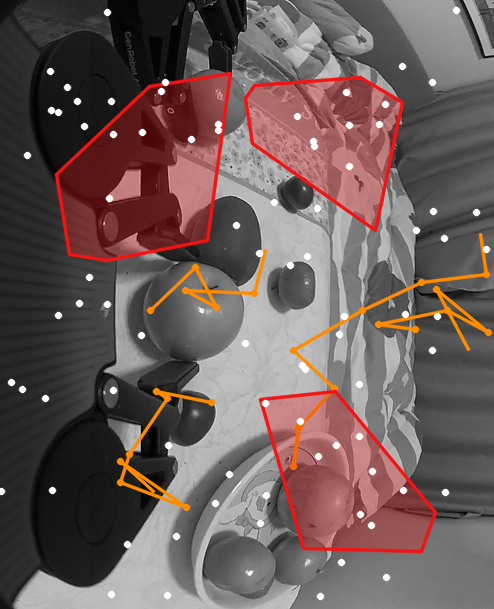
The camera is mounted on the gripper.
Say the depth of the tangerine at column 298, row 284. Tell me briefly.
About 22.4 cm from the camera.

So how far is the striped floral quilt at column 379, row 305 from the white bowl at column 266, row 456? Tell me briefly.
Around 72.9 cm.

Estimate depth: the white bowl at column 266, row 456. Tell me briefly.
Estimated at 17.4 cm.

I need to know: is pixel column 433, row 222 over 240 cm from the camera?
No

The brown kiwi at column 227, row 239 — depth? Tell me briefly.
It's 16.7 cm away.

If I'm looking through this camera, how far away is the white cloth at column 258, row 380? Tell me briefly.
Roughly 22.0 cm.

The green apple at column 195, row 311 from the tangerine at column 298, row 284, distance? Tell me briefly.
~12.2 cm

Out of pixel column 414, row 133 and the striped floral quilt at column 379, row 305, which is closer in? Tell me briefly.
The striped floral quilt at column 379, row 305, it seems.

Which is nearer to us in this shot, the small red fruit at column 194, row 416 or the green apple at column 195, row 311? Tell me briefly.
The closer one is the green apple.

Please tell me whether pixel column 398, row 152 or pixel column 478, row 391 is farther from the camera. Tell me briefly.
Pixel column 398, row 152 is more distant.

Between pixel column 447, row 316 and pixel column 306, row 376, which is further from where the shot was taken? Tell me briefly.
Pixel column 447, row 316, by depth.

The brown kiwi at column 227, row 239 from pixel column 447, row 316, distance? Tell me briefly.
They're about 120.1 cm apart.

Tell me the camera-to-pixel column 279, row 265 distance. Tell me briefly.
Maybe 24.7 cm.

